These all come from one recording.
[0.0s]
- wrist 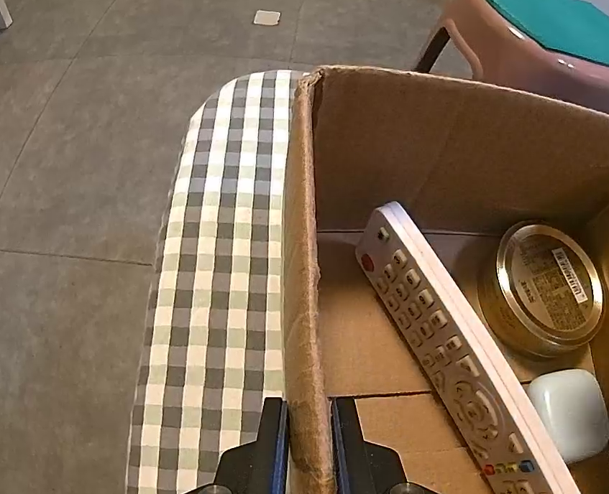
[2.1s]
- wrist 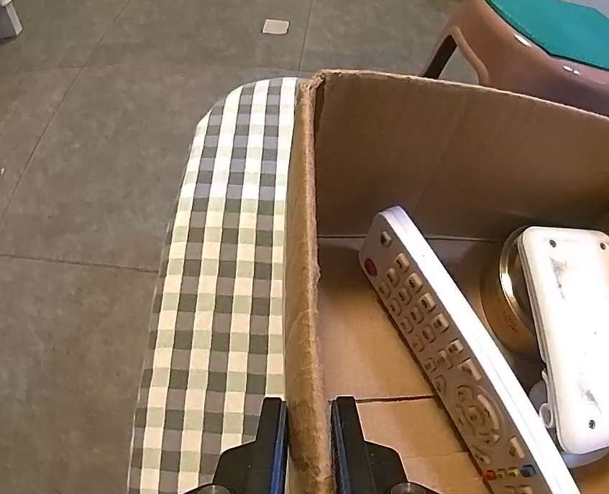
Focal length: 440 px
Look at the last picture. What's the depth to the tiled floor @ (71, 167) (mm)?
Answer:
The depth of the tiled floor @ (71, 167) is 884 mm.
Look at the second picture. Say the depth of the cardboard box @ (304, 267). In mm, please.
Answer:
The depth at the cardboard box @ (304, 267) is 115 mm.
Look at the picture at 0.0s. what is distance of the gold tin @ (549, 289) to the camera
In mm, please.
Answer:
The camera sees the gold tin @ (549, 289) at a depth of 205 mm.
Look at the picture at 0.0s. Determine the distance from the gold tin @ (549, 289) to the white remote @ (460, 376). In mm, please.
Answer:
Going straight from the gold tin @ (549, 289) to the white remote @ (460, 376) covers 79 mm.
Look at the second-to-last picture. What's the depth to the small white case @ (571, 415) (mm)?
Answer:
The small white case @ (571, 415) has a depth from the camera of 181 mm.
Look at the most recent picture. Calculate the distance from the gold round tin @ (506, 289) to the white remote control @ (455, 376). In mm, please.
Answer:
Taking depth into account, the gold round tin @ (506, 289) and the white remote control @ (455, 376) are 52 mm apart.
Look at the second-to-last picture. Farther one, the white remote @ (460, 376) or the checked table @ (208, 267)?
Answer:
Checking the white remote @ (460, 376) against the checked table @ (208, 267), the farther from the camera turns out to be the checked table.
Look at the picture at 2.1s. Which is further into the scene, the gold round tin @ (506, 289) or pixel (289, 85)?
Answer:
Between the gold round tin @ (506, 289) and pixel (289, 85), the greater distance from the camera belongs to pixel (289, 85).
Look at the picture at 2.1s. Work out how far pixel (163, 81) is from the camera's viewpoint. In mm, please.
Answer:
Pixel (163, 81) is at a depth of 1032 mm.
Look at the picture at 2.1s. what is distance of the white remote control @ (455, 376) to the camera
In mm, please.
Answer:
As far as I can tell, the white remote control @ (455, 376) is 173 mm from the camera.
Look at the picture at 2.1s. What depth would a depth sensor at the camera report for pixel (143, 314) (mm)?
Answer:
The z-distance from the camera to pixel (143, 314) is 737 mm.
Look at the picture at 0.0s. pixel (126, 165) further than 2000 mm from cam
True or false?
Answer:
False.
